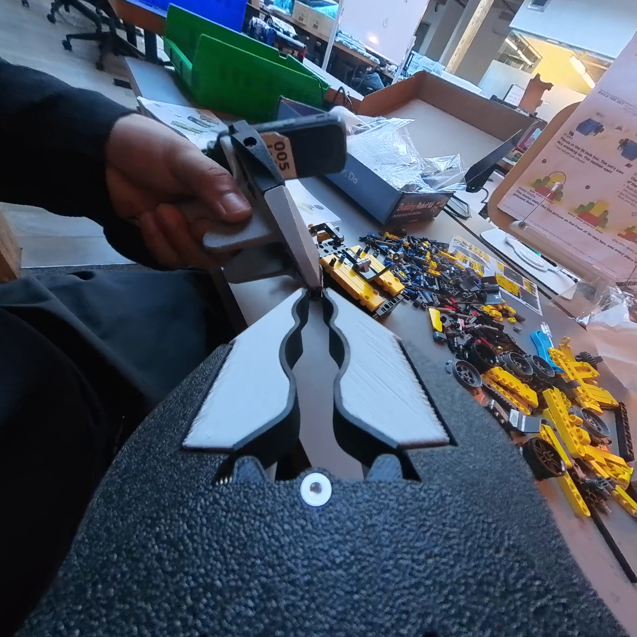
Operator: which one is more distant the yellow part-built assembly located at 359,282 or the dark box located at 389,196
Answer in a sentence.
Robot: Of the yellow part-built assembly located at 359,282 and the dark box located at 389,196, the more distant from the viewpoint is the dark box.
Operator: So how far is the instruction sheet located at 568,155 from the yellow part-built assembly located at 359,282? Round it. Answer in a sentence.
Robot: The actual distance between the instruction sheet located at 568,155 and the yellow part-built assembly located at 359,282 is close to 52 centimeters.
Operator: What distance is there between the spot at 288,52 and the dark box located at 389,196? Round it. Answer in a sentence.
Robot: Going straight from the spot at 288,52 to the dark box located at 389,196 covers 76 centimeters.
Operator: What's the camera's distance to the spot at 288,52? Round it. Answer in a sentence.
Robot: The spot at 288,52 lies at roughly 81 centimeters from the camera.
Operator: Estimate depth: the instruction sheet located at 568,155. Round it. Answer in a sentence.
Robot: The instruction sheet located at 568,155 lies at roughly 48 centimeters from the camera.
